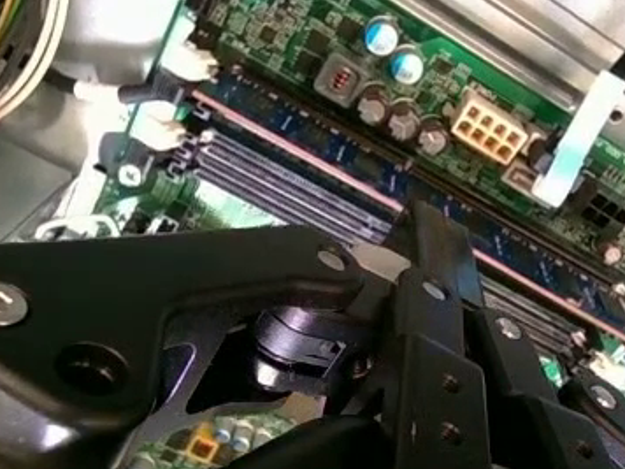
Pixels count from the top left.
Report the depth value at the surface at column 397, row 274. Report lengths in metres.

I'd estimate 0.13 metres.

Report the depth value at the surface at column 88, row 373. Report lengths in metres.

I'd estimate 0.07 metres.

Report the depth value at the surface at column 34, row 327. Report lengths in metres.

I'd estimate 0.07 metres.

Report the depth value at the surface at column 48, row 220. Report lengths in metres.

I'd estimate 0.21 metres.

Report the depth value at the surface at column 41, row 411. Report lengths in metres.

I'd estimate 0.07 metres.

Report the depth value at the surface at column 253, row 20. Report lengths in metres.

I'd estimate 0.19 metres.

